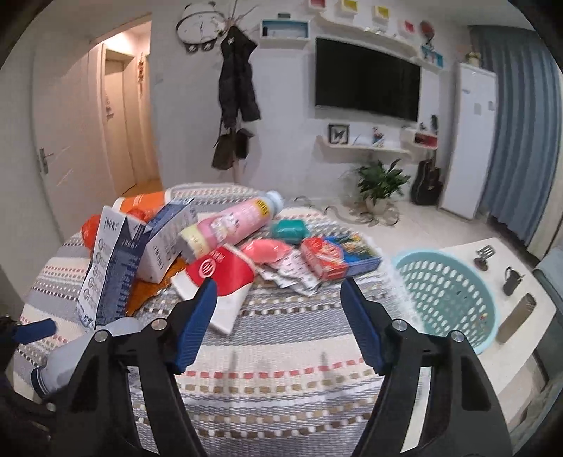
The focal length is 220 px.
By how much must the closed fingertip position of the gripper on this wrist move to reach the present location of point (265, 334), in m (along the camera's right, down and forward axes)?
(-0.016, 0.065, 0.060)

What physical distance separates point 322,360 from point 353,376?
0.034m

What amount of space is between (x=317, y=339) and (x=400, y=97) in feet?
7.059

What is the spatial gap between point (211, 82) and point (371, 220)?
1.778 metres

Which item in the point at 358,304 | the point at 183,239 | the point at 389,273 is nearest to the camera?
the point at 358,304

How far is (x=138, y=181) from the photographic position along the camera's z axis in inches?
111.00

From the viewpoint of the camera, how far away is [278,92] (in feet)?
4.841

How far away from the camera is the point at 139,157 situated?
265.2cm

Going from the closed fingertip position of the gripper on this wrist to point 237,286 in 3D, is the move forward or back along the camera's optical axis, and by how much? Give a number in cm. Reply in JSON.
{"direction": "forward", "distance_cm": 7.0}

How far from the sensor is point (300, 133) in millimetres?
1683

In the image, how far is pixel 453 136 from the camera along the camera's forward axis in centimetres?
162.2

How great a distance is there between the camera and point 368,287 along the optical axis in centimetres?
23.6

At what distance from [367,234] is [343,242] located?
1482mm

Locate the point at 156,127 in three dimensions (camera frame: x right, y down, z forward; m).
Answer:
(-1.049, -0.850, 1.462)

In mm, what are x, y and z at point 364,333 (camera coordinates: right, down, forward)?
(35, 44, 78)

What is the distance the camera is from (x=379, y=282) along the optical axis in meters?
0.243

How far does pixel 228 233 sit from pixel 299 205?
173.6 centimetres

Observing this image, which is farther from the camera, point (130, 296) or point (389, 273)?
point (389, 273)

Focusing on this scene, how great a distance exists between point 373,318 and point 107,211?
236 mm

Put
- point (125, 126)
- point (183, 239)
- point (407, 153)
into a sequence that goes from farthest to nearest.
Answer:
point (125, 126)
point (407, 153)
point (183, 239)

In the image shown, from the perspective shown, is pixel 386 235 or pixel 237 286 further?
pixel 386 235

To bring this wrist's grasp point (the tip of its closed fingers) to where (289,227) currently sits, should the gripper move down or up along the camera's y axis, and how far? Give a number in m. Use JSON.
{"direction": "up", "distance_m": 0.037}

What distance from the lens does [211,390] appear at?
0.449 ft

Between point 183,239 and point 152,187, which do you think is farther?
point 152,187

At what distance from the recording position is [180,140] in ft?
5.115

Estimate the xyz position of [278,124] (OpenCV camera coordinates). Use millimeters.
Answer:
(-18, -842, 1620)

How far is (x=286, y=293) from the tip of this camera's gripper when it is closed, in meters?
0.109
